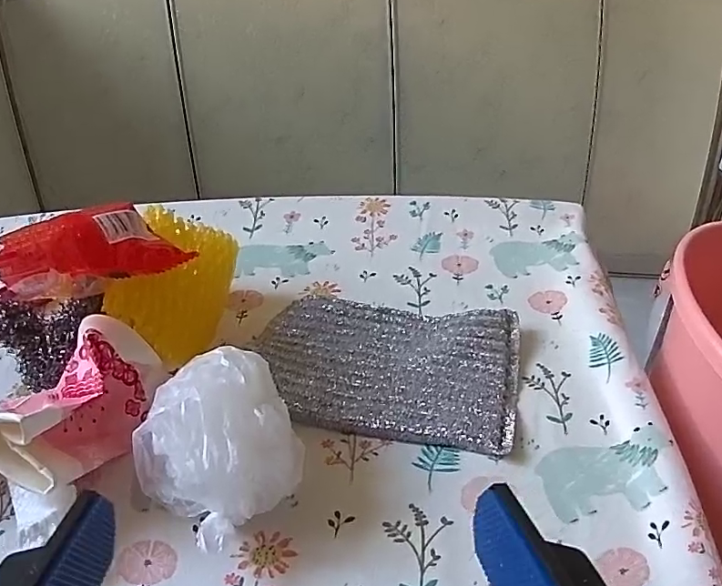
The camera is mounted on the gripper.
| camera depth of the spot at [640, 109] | 98 centimetres |
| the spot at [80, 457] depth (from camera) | 19 centimetres |
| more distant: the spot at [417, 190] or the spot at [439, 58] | the spot at [417, 190] |
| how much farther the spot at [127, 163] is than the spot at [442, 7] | 16 centimetres |
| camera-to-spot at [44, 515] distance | 17 centimetres |
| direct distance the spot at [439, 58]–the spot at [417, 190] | 27 centimetres |
